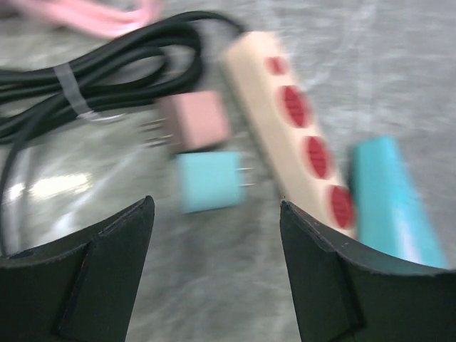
### If this camera image were flipped horizontally twice, which side of the teal socket block at (395, 227) would the beige power strip be on: left or right?
left

### If I exchange the positions of the beige power strip and the teal socket block at (395, 227), which way does the beige power strip travel in this photo, right or left?
right

### In OpenGL-style texture coordinates with v = 0 at the bottom of the image, which has the smaller v, the beige power strip or the teal socket block at (395, 227)?
the teal socket block

